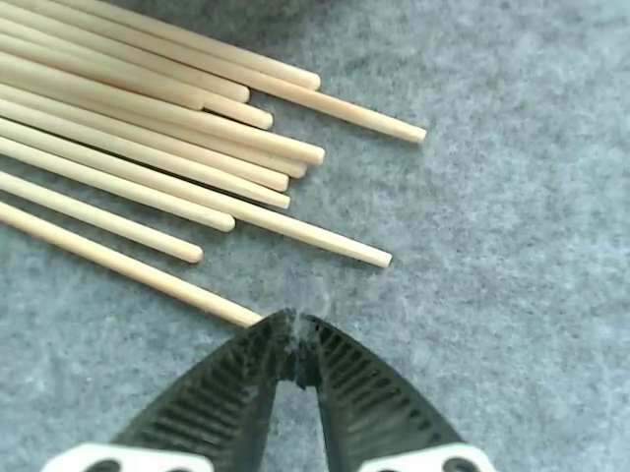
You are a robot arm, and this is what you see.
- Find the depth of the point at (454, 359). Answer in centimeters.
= 13.3
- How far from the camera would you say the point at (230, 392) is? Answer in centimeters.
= 9.2
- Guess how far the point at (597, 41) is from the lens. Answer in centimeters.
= 14.7
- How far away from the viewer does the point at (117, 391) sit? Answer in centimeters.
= 13.7
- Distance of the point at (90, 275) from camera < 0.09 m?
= No
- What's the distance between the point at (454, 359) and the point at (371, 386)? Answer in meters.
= 0.047
